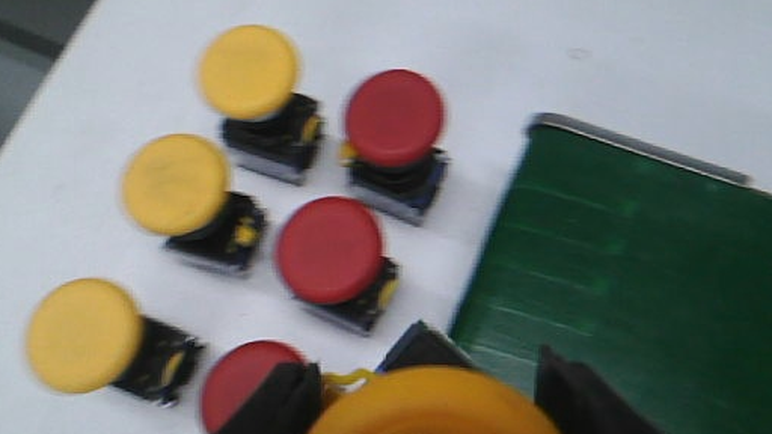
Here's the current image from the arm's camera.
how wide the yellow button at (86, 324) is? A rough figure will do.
Around 4 centimetres
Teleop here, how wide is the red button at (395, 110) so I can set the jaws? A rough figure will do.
Around 3 centimetres
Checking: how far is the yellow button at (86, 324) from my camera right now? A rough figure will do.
Around 25 centimetres
